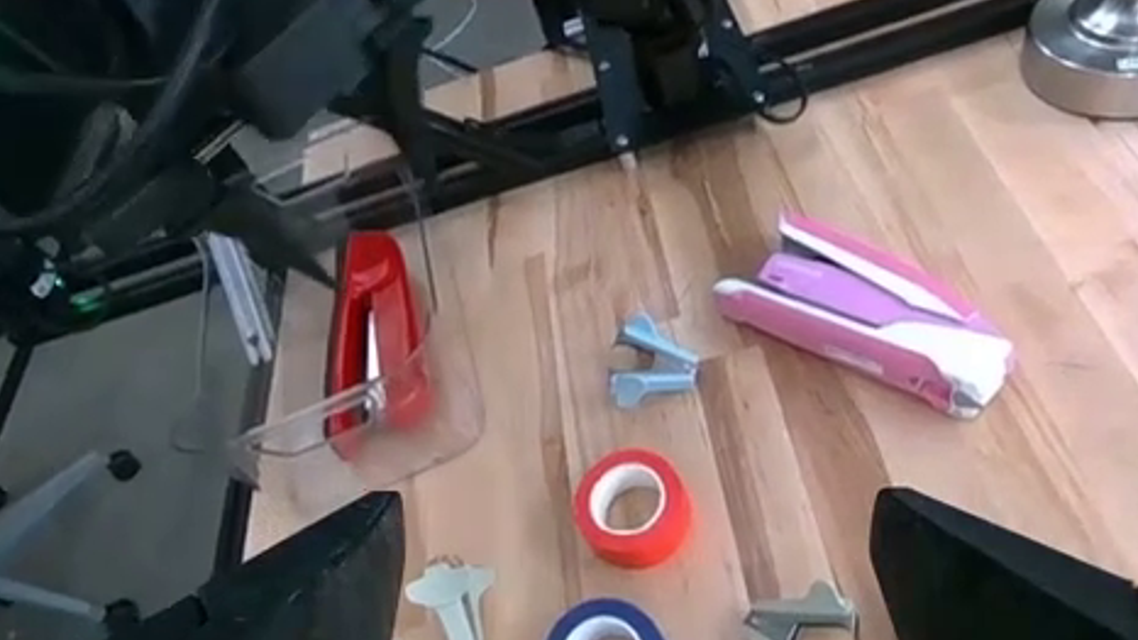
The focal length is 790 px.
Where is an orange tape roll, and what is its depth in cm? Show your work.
Position in the image: (641, 545)
Edges: (592, 467), (675, 550)
Size in the image = sqrt((675 - 592)^2 + (550 - 467)^2) = 117 px
Actual size ≈ 6.6 cm
Depth = focal length * actual size / size in the image = 790 * 6.6 / 117 = 44.6 cm
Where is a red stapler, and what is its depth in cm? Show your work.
Position in the image: (374, 333)
Edges: (330, 344), (421, 344)
Size in the image = 421 - 330 = 91 px
Actual size ≈ 6.2 cm
Depth = focal length * actual size / size in the image = 790 * 6.2 / 91 = 53.8 cm
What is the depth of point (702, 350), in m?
0.512
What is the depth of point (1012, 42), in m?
0.591
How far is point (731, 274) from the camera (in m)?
0.541
